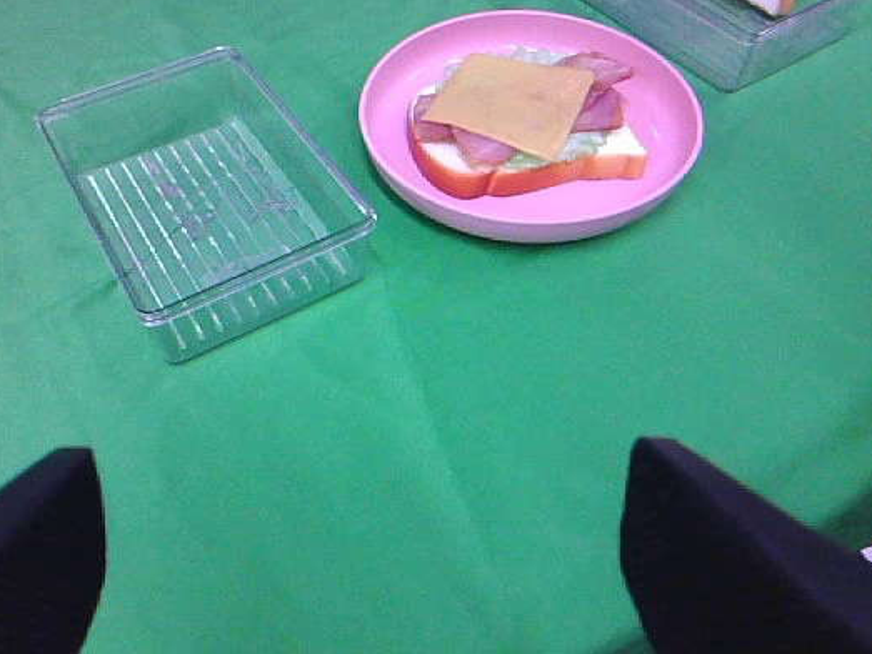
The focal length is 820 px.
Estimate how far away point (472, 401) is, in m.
0.41
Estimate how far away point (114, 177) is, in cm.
53.1
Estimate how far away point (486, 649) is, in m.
0.34
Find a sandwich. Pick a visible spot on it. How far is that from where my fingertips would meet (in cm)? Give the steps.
Where the fingertips would meet: pixel (359, 500), depth ≈ 12.1 cm
Sandwich: pixel (527, 120), depth ≈ 50.6 cm
Forward = object depth − fingertip depth = 50.6 − 12.1 = 38.5 cm
Right of the fingertips ≈ 10.3 cm
Down from the fingertips ≈ -13.2 cm
Distance = √(forward² + right² + down²) = √(38.5² + 10.3² + (-13.2)²) = 42.0 cm
